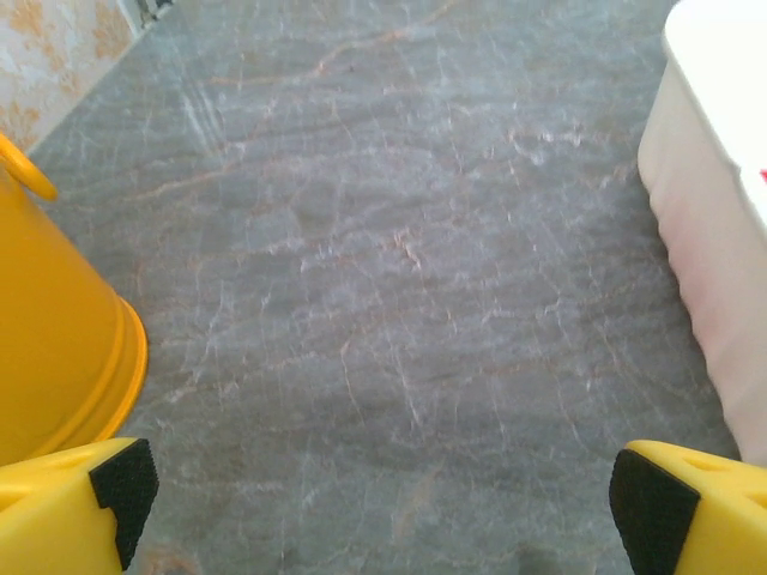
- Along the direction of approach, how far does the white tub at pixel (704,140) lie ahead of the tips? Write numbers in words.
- eighty millimetres
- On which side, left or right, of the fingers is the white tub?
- right
